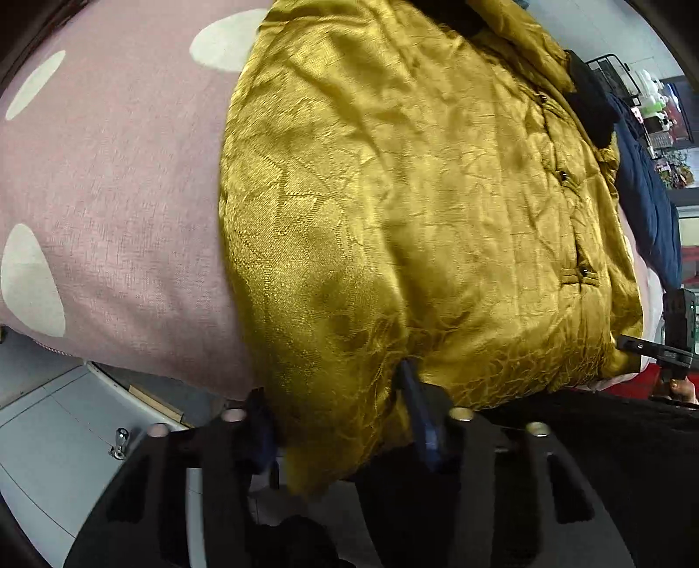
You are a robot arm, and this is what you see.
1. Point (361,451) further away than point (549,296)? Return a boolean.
false
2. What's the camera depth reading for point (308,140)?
around 9.0 cm
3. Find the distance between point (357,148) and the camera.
around 9.9 cm
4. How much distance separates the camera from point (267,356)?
around 8.6 cm
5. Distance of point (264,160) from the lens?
around 8.4 cm
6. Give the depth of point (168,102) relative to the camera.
around 6.8 cm
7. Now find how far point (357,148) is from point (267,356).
around 8.7 cm
